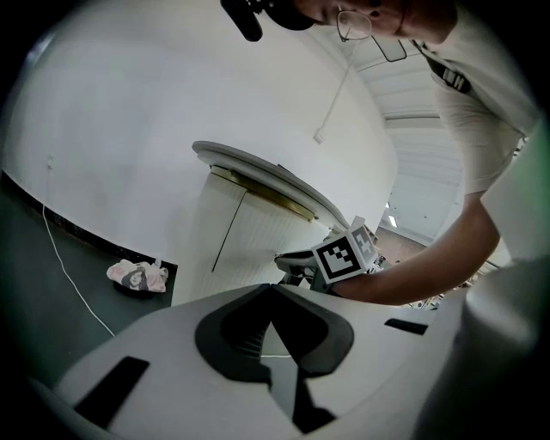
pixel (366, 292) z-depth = 16.5 cm
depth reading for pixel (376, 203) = 167.0 cm
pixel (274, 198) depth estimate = 28.9 cm
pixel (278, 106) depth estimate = 68.3 cm
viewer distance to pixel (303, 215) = 33.8 cm
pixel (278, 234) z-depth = 31.7 cm
